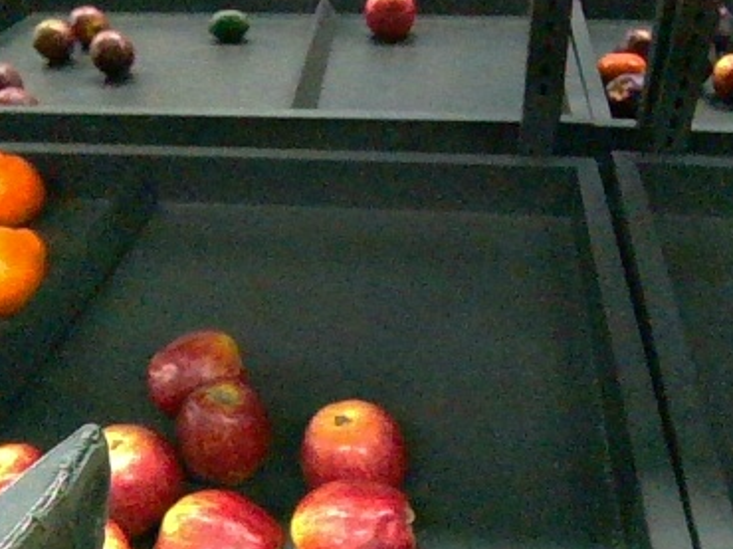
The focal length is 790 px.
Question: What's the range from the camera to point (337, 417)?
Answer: 60.0 centimetres

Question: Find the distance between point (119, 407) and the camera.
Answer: 69.2 centimetres

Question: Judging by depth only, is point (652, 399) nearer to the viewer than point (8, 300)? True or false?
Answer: true

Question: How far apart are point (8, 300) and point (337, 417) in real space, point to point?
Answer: 39.4 centimetres

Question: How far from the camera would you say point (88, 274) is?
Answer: 84.9 centimetres

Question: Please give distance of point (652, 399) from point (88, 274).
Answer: 58.2 centimetres

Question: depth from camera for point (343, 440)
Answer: 58.3 centimetres

